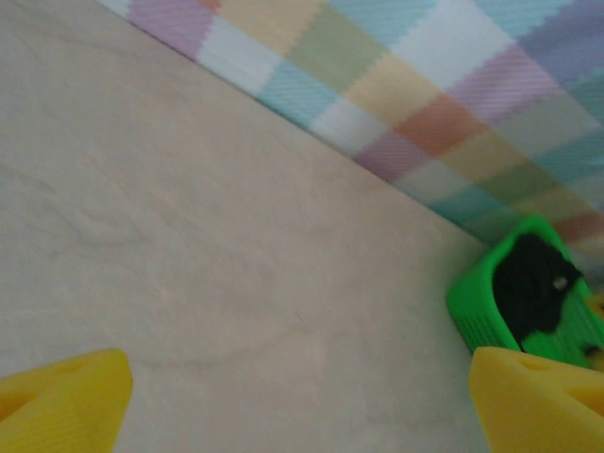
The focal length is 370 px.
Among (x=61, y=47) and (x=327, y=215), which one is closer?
(x=61, y=47)

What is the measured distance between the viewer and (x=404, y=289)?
0.544 m

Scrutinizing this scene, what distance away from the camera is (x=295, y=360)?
42.2 centimetres

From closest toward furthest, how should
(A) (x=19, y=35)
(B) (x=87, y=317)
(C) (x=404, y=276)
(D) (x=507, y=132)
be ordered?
1. (B) (x=87, y=317)
2. (A) (x=19, y=35)
3. (D) (x=507, y=132)
4. (C) (x=404, y=276)

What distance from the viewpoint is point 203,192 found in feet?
1.387

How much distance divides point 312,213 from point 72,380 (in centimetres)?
43.1

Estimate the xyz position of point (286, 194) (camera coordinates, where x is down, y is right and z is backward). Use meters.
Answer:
(-0.043, -0.013, -0.483)

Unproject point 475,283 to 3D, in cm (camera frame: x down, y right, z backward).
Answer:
(7.9, 25.1, -51.8)

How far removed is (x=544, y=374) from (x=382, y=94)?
17.27 inches

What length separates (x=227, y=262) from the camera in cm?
41.4

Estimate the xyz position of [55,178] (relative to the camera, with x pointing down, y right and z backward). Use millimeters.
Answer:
(-46, -229, -348)

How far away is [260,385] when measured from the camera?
1.286ft

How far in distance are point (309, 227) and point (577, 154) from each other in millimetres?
368

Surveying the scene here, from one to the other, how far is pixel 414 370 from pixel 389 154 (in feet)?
1.022

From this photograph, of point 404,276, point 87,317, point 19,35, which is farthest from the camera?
point 404,276

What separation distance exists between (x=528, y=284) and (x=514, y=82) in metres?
0.326

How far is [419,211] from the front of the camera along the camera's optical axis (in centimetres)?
61.3

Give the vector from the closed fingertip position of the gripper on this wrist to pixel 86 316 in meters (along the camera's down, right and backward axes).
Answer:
(0.044, -0.189, -0.236)

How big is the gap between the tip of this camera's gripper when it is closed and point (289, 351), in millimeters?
345

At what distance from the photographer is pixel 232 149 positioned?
460mm

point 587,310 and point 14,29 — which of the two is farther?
point 587,310

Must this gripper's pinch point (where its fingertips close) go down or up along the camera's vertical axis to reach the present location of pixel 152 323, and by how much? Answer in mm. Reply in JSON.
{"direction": "down", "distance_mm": 57}

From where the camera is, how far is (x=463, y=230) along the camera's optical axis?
0.666 metres

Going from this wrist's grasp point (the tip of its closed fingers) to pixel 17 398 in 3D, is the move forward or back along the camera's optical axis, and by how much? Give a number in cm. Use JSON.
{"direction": "back", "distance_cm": 2.2}

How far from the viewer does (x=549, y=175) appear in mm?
528

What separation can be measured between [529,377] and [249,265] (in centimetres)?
36.9

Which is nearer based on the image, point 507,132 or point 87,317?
point 87,317
